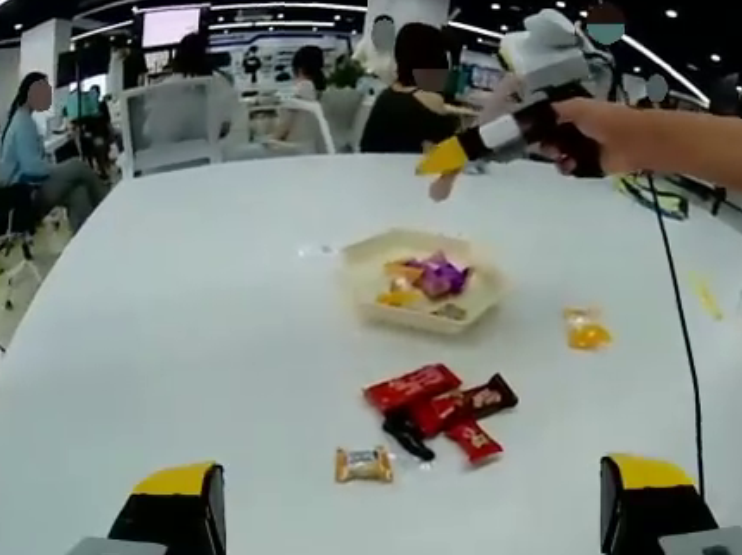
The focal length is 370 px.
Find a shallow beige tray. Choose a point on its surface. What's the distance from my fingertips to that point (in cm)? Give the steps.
Where the fingertips would meet: at (398, 434), depth ≈ 12.4 cm
Shallow beige tray: at (366, 257), depth ≈ 48.9 cm
Ahead = object depth − fingertip depth = 48.9 − 12.4 = 36.5 cm
Right of the fingertips ≈ -4.9 cm
Down from the fingertips ≈ -9.9 cm
Total distance = √(ahead² + right² + down²) = √(36.5² + (-4.9)² + (-9.9)²) = 38.1 cm
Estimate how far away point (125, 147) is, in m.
1.282
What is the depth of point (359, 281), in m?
0.449
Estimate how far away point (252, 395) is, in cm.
29.5
